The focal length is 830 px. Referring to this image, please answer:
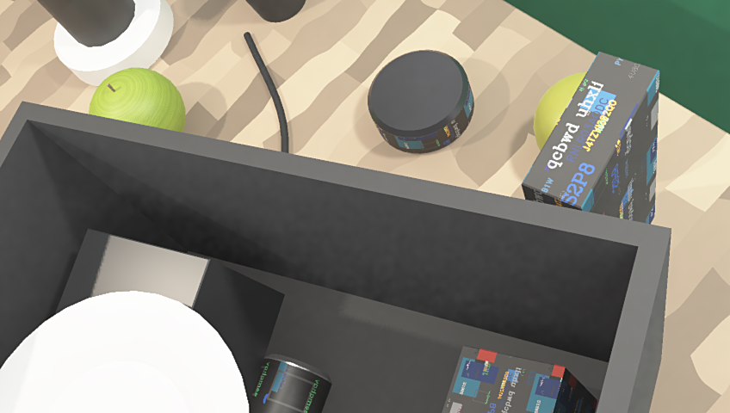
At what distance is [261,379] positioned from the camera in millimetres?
584

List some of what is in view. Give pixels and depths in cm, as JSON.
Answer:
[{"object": "can", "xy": [421, 101], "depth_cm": 66.8}]

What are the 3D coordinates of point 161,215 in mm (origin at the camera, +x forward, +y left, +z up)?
(628, 155, -7)

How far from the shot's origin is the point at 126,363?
500 mm

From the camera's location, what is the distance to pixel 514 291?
0.497m

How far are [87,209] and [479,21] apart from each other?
0.369 metres

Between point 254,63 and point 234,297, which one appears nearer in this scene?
point 234,297

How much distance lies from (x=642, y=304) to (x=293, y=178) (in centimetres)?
19.2

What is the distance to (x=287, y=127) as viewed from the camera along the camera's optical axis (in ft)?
2.411

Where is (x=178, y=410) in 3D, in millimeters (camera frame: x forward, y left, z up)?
(478, 108, -118)

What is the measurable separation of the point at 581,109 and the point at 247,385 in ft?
0.953

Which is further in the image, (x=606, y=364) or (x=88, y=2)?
(x=88, y=2)

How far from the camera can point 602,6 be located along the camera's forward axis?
1.111 meters

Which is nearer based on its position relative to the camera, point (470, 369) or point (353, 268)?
point (470, 369)

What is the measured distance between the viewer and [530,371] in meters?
0.503

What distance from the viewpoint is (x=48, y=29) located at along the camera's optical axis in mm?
890

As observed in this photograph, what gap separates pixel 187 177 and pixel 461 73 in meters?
0.259

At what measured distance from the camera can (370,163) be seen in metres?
0.698
